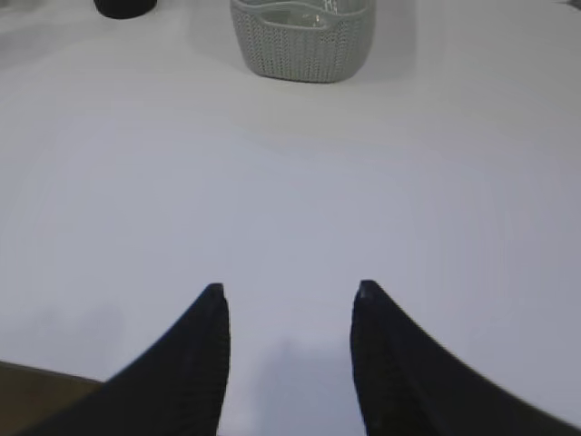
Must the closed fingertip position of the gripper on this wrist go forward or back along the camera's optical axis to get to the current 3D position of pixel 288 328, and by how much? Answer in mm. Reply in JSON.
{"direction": "forward", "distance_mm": 217}

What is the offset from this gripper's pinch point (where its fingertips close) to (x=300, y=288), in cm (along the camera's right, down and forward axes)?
(0.7, 4.5, 23.7)

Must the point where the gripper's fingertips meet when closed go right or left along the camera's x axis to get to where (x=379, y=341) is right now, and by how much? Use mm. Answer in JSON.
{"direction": "right", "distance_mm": 19}

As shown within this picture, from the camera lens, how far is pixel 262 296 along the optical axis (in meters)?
0.35

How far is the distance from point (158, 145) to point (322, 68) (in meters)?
0.19

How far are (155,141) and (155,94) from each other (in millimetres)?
70

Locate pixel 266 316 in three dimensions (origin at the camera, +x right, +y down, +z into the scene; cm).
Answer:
(-2.0, 8.9, 34.4)

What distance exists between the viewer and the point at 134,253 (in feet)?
1.23

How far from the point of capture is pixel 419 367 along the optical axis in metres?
0.08

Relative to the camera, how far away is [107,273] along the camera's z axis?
363 millimetres

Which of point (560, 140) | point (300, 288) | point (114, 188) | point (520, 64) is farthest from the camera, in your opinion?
point (520, 64)

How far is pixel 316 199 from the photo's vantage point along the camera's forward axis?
0.41 m

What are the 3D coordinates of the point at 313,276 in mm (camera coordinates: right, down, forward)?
(17, 62, 364)

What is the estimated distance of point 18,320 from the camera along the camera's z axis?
0.34m

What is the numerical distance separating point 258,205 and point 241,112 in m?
0.12

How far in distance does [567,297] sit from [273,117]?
0.31 m

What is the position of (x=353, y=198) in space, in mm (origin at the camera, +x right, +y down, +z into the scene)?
(56, -2, 410)

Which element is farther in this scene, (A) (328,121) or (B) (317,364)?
(A) (328,121)

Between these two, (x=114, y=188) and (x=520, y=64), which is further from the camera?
(x=520, y=64)

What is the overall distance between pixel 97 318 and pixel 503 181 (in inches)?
14.64

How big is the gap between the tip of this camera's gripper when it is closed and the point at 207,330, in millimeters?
33

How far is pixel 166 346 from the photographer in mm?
86

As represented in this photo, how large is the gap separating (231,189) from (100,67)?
0.772 feet

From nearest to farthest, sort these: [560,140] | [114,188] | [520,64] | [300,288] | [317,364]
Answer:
[317,364] < [300,288] < [114,188] < [560,140] < [520,64]

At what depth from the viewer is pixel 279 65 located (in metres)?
0.48

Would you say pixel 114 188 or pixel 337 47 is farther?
pixel 337 47

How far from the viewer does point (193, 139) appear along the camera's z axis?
45.0 centimetres
